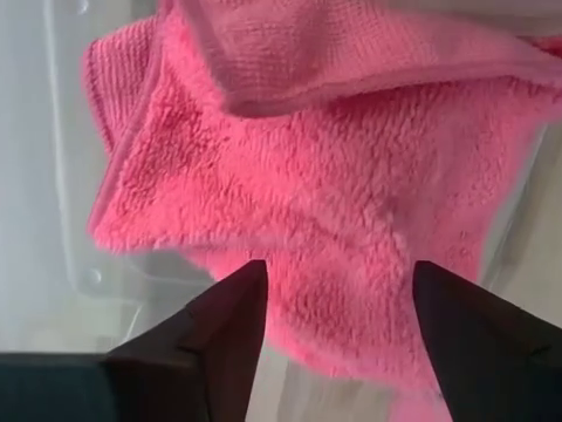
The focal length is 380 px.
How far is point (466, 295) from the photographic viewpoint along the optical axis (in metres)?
0.08

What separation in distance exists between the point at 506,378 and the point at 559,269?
0.535 feet

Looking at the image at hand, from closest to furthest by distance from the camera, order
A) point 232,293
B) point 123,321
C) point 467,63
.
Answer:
1. point 232,293
2. point 467,63
3. point 123,321

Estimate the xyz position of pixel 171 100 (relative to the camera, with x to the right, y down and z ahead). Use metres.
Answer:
(-0.036, -0.037, 0.129)

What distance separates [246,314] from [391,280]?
0.203ft

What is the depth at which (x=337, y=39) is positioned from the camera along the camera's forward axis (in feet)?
0.35

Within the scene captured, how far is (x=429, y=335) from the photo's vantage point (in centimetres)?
9.2

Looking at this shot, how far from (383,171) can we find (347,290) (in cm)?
4.3

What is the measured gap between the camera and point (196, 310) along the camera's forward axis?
7.4 cm

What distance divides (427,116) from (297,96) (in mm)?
45

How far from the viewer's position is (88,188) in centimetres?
17.1

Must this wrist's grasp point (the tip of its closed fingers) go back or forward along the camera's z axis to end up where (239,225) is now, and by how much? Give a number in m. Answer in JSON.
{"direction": "forward", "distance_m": 0.025}

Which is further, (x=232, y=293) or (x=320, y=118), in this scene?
(x=320, y=118)

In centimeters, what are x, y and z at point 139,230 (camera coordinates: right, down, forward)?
(-5.1, 0.7, 14.3)

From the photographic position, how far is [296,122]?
118 millimetres

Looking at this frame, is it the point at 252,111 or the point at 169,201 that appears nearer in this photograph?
the point at 252,111

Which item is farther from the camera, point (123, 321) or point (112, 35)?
point (123, 321)

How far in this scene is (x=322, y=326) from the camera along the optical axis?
0.14m

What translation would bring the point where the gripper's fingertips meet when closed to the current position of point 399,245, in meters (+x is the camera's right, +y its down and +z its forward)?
(0.020, -0.009, 0.013)

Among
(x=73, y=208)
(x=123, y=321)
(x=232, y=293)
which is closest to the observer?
(x=232, y=293)

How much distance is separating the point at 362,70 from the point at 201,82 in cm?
4.9

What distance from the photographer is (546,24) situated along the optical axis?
0.443 feet

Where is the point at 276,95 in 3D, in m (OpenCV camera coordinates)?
(-0.001, -0.030, 0.098)

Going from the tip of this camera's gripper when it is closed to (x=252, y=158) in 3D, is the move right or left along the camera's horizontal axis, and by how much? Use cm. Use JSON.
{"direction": "left", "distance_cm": 2.8}

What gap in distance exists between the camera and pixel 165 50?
0.13m

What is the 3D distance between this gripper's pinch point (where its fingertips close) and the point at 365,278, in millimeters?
21

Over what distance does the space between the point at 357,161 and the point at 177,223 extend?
0.222ft
